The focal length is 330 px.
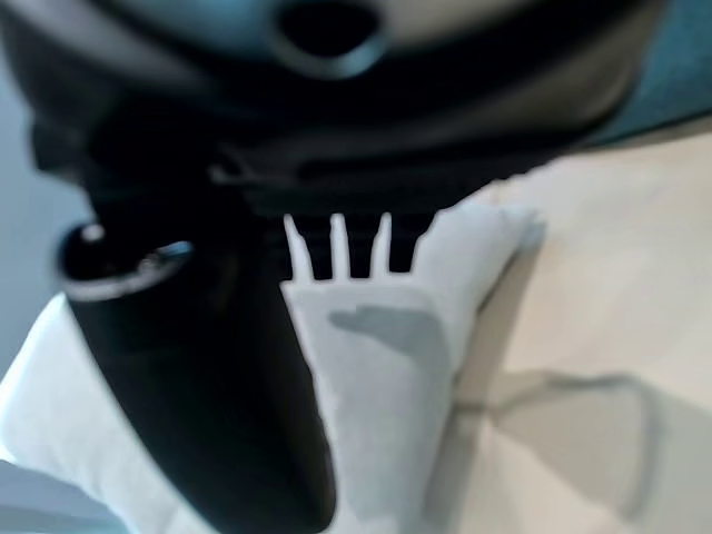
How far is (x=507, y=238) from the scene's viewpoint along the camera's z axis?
0.27 m

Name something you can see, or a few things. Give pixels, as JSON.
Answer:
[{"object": "beige cushion", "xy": [388, 335]}]

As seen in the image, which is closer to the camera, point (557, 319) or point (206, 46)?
point (206, 46)

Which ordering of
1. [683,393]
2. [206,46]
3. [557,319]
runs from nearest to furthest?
[206,46]
[683,393]
[557,319]

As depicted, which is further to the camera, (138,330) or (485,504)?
(485,504)

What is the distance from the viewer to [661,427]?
0.649 feet

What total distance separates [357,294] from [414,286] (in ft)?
0.13

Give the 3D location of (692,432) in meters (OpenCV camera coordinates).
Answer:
(0.191, 0.087, 0.187)

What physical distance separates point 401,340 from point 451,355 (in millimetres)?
43

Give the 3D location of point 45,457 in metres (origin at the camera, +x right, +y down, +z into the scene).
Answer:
(-0.234, 0.135, 0.250)

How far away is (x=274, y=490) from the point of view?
2.89 inches

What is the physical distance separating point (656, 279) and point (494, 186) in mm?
202

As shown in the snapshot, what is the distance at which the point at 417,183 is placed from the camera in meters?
0.06

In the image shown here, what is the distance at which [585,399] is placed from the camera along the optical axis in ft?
0.76

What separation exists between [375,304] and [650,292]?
0.635 ft

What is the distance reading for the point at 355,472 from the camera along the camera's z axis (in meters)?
0.20

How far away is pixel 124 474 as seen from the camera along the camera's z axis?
0.771 ft

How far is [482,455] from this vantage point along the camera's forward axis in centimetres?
23.9
